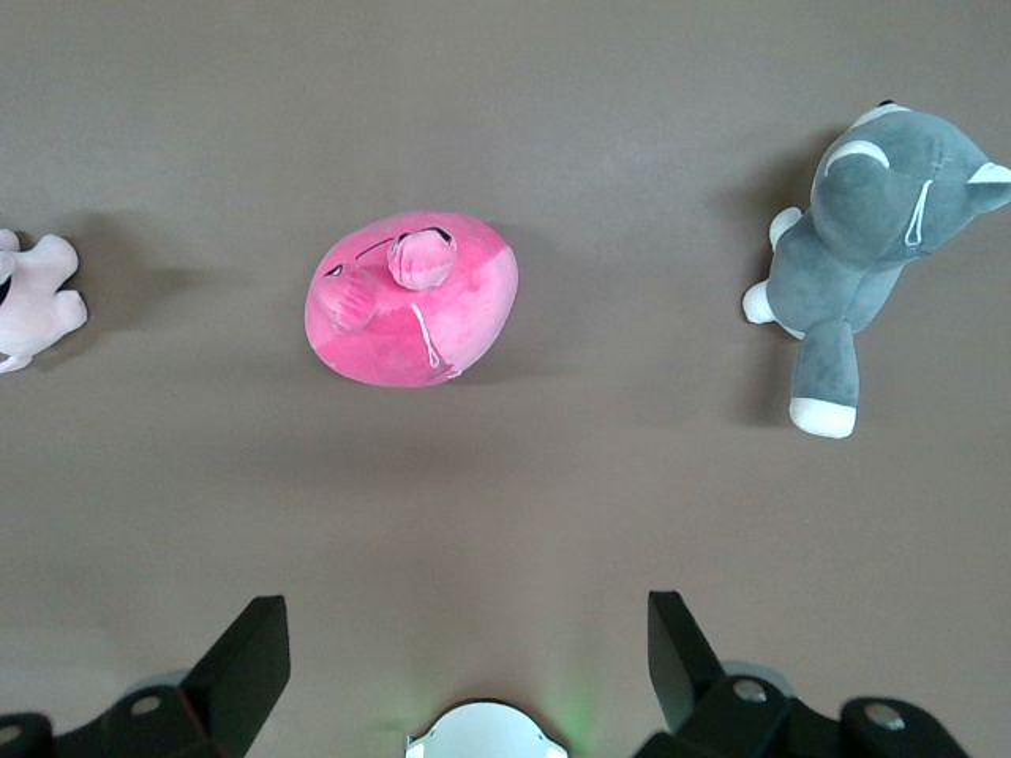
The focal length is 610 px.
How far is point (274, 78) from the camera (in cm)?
57.4
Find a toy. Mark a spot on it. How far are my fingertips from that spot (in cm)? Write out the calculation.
Where the fingertips would meet: pixel (469, 604), depth ~ 16.4 cm
Toy: pixel (413, 296), depth ~ 46.0 cm
Forward = object depth - fingertip depth = 46.0 - 16.4 = 29.6 cm
Right of the fingertips ~ -6.1 cm
Down from the fingertips ~ -12.4 cm
Straight-line distance = sqrt(forward**2 + right**2 + down**2) = sqrt(29.6**2 + (-6.1)**2 + (-12.4)**2) = 32.7 cm
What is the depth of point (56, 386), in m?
0.65
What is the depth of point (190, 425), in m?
0.65
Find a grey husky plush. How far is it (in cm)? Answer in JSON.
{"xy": [904, 180], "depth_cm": 43.1}
